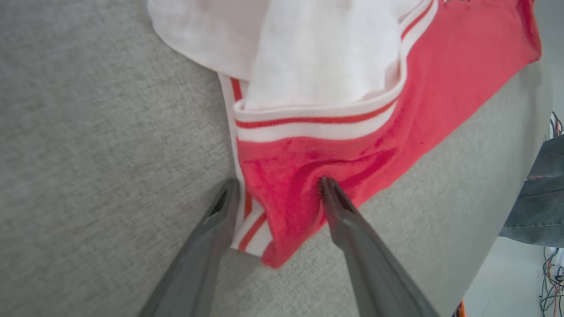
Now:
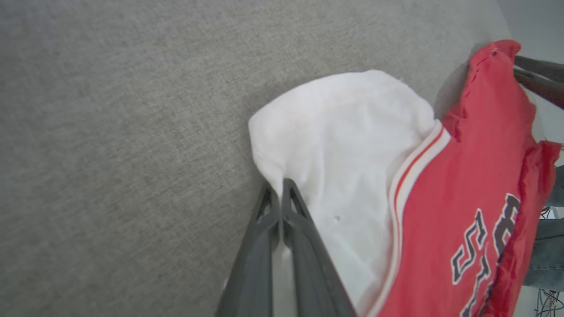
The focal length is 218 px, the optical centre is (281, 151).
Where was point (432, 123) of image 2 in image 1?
out of view
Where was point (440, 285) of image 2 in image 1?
[438, 105]
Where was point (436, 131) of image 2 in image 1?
out of view
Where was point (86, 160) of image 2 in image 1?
out of view
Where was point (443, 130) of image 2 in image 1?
out of view
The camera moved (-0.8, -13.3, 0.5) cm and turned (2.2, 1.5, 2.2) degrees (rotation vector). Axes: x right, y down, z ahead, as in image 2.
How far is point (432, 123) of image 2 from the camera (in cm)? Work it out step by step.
Same point in image 1: out of view, so can't triangulate
Depth: about 16.7 cm
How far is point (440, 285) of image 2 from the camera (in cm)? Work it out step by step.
Same point in image 1: (438, 105)
Lens distortion: too large to triangulate
Depth: about 15.7 cm
